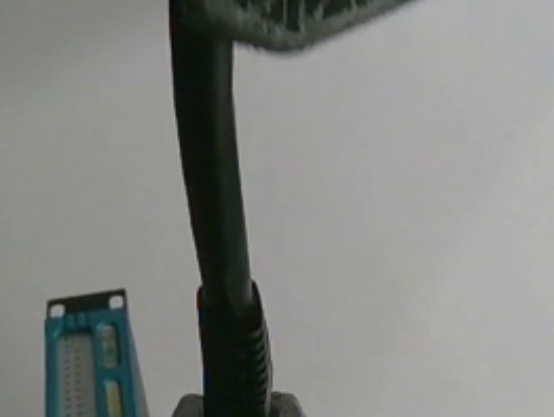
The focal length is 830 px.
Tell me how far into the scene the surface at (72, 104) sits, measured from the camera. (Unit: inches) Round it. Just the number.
26
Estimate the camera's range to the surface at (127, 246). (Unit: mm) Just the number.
646
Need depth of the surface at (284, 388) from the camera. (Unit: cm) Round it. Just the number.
64
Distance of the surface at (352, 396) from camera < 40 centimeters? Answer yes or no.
no
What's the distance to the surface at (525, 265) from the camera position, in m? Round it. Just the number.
0.68
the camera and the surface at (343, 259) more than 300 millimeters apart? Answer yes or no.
yes
